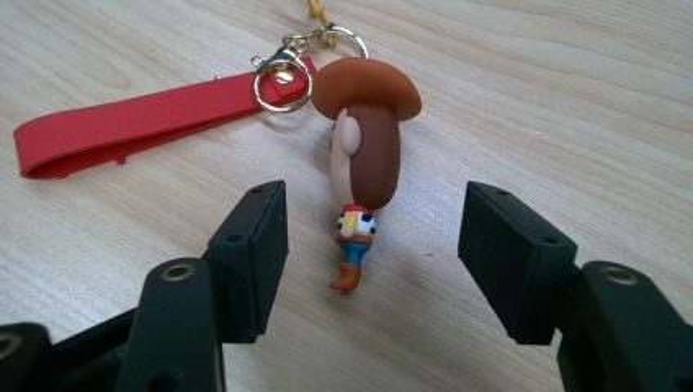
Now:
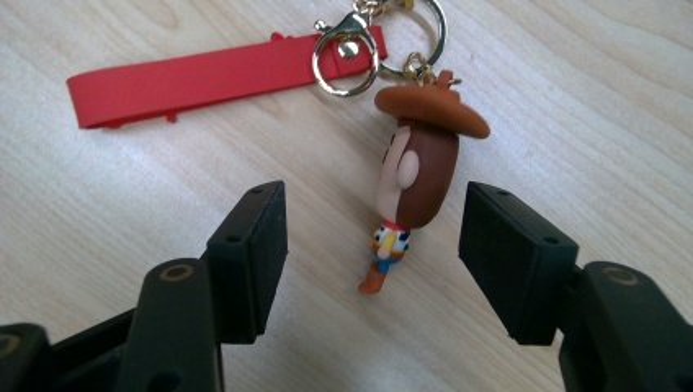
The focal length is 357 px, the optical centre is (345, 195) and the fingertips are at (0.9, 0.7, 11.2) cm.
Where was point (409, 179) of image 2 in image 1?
[353, 142]
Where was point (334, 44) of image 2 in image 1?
[271, 75]
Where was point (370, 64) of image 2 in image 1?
[305, 84]
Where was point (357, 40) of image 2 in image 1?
[290, 68]
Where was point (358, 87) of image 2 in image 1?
[299, 102]
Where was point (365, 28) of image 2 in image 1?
[295, 57]
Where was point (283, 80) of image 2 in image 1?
[230, 108]
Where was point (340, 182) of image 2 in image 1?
[297, 193]
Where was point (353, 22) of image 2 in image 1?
[285, 55]
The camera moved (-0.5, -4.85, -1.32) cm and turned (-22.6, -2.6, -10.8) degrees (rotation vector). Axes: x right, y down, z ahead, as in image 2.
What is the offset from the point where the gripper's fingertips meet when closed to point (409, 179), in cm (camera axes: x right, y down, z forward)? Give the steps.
Match in image 1: (353, 142)
Lens distortion: small
With the camera's turn undone = (353, 142) rotated by (22.6, 2.6, 10.8) degrees = (398, -15)
Shift in y = -15 - 179 = -194 px
Pixels from centre = -15 - 195 = -210 px
Depth = (focal length * move down - pixels from centre * move ahead) / shift = (357 * (-4.85) - (-210) * (-1.32)) / (-194) = (-1731.45 - 277.2) / (-194) = -2008.65 / (-194) = 10.4 cm
Right of the camera = (x - centre x) * depth / focal length = (409 - 345) * 10.4 / 357 = 1.9 cm
Down from the camera = (y - centre y) * depth / focal length = (179 - 195) * 10.4 / 357 = -0.5 cm
Offset = (right, down, depth) - fingertips = (1.9, -0.5, 10.4) - (0.9, 0.7, 11.2) = (1.0, -1.2, -0.8) cm
If I closed now, would that point be between the fingertips? maybe
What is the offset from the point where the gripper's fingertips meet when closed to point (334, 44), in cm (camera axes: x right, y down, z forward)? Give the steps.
Match in image 1: (271, 75)
Lens distortion: small
With the camera's turn undone = (271, 75) rotated by (22.6, 2.6, 10.8) degrees = (316, -129)
Shift in y = -129 - 44 = -173 px
Pixels from centre = -129 - 195 = -324 px
Depth = (focal length * move down - pixels from centre * move ahead) / shift = (357 * (-4.85) - (-324) * (-1.32)) / (-173) = (-1731.45 - 427.68) / (-173) = -2159.13 / (-173) = 12.5 cm
Right of the camera = (x - centre x) * depth / focal length = (334 - 345) * 12.5 / 357 = -0.4 cm
Down from the camera = (y - centre y) * depth / focal length = (44 - 195) * 12.5 / 357 = -5.3 cm
Offset = (right, down, depth) - fingertips = (-0.4, -5.3, 12.5) - (0.9, 0.7, 11.2) = (-1.3, -6.0, 1.3) cm
If I closed now, would that point be between the fingertips? no
